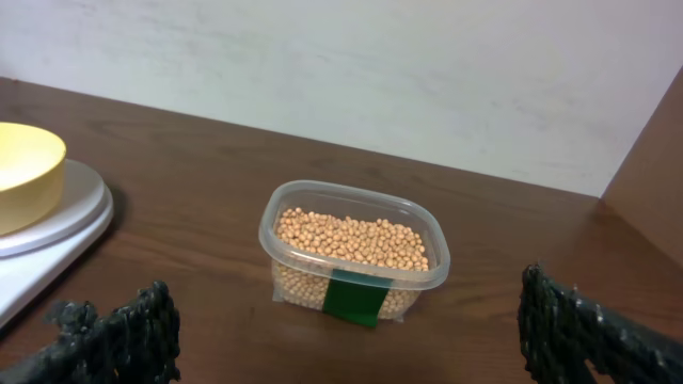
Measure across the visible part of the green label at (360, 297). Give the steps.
True size ≈ 4.5 cm
Opposite edges: (327, 288), (382, 303)
Size in the image = √((382 - 327)² + (303 - 288)²) = 57 px
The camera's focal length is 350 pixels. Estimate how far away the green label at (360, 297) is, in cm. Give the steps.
Distance = focal length × true size / size in the image = 350 × 4.5 / 57 = 27.6 cm
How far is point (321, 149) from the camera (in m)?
0.590
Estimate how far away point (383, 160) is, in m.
0.608
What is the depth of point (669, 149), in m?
0.555
